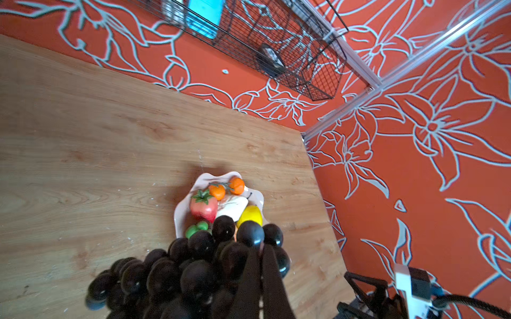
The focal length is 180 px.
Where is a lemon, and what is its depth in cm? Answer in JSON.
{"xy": [251, 214], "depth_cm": 45.4}
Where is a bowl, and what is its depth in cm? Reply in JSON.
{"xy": [185, 219], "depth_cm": 38.6}
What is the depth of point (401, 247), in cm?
65.1
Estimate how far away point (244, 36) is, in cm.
47.6
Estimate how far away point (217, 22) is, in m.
0.306
